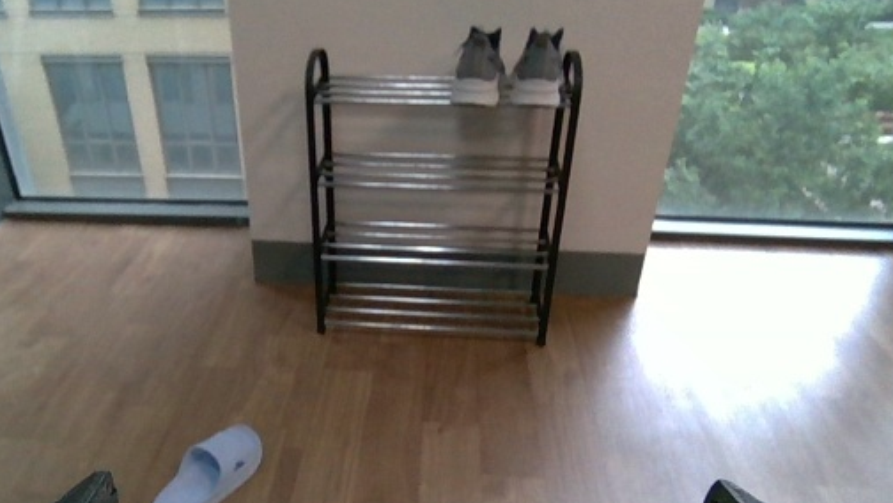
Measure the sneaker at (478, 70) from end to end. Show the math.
Actual size ≈ 13.2 cm
Opposite edges: (476, 103), (481, 30)
Size in the image = √((481 - 476)² + (103 - 30)²) = 73 px
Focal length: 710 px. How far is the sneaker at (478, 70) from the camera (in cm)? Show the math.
Distance = focal length · actual size / size in the image = 710 · 13.2 / 73 = 128.4 cm
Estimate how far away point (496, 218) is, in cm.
156.6
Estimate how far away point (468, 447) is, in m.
1.197
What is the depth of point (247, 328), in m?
1.542
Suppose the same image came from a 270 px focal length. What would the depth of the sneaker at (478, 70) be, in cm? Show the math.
Distance = focal length · actual size / size in the image = 270 · 13.2 / 73 = 48.8 cm
